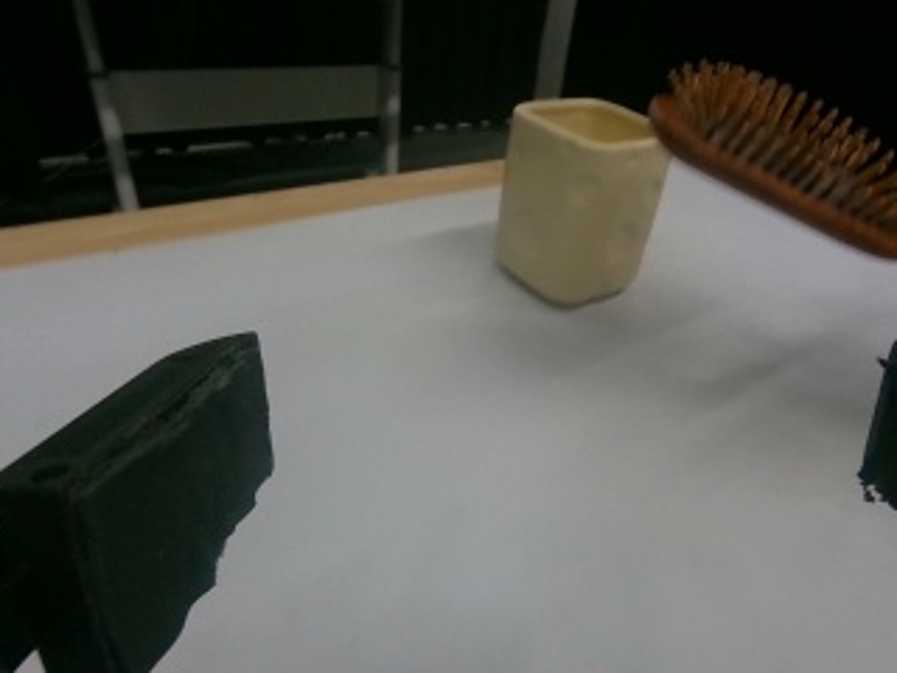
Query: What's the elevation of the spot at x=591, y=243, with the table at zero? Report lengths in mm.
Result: 52 mm
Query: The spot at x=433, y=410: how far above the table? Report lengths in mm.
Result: 0 mm
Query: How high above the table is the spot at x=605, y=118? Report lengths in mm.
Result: 104 mm
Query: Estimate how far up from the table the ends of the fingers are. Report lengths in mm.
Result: 143 mm
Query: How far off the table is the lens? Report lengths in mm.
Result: 213 mm
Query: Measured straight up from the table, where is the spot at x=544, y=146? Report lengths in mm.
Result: 101 mm
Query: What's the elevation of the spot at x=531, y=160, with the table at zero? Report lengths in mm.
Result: 89 mm
